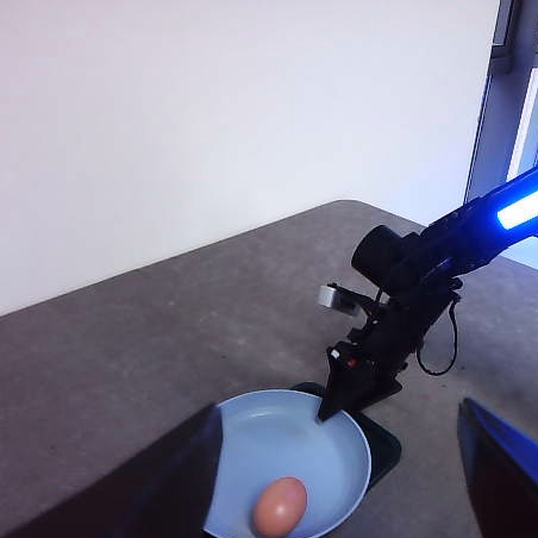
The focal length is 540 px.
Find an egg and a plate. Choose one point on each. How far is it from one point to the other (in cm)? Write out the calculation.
Egg: at (279, 508), depth ≈ 50.3 cm
Plate: at (298, 440), depth ≈ 61.4 cm
Offset in the image plane ≈ 3.1 cm
Depth offset = 61.4 - 50.3 = 11.1 cm
Straight-line distance = √(offset in the image plane² + depth offset²) = √(3.1² + 11.1²) = 11.5 cm
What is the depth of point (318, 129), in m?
1.135
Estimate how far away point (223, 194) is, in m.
1.012
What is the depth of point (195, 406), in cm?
65.4
